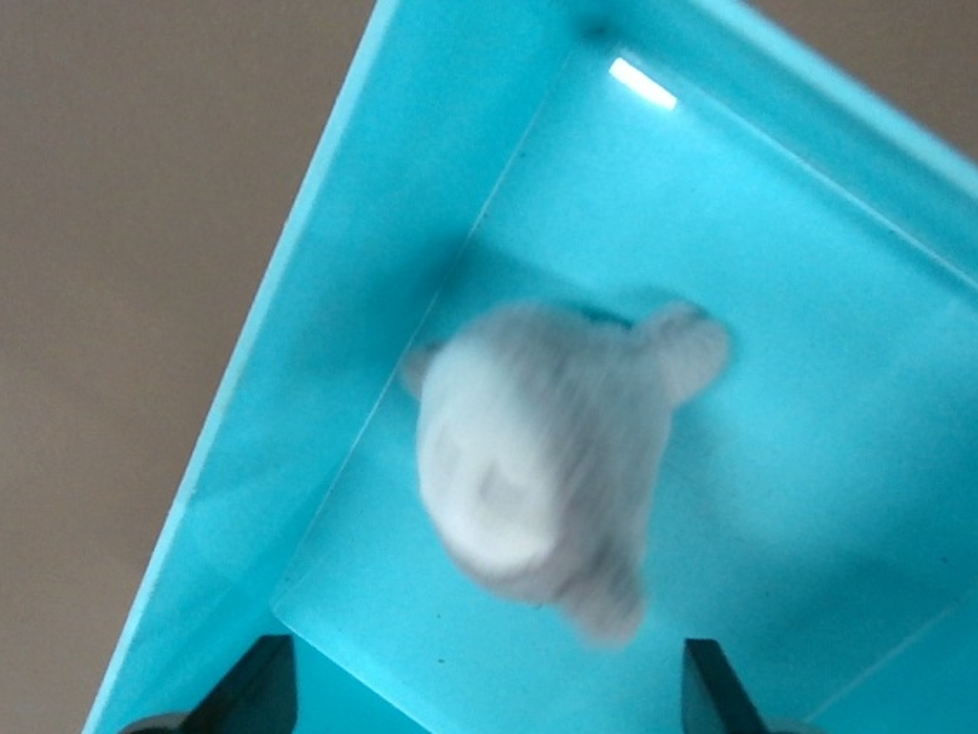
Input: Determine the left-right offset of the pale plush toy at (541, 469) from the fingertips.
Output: 13 mm to the right.
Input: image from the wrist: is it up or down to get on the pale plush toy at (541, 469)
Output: Up.
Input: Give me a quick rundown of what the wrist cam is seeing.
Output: A grey and white plush toy, blurred, is in a turquoise bin on a plain brown surface. Two dark gripper fingertips show at the bottom edge of the frame. A small bright reflection is visible near the top of the bin.
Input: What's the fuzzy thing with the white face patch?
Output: It's a soft plush toy, probably an animal.
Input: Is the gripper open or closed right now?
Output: Open, fingers apart
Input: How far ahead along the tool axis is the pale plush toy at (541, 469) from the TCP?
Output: 13 mm.
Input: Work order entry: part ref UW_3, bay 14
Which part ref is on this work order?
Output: The part ref is UW_3.
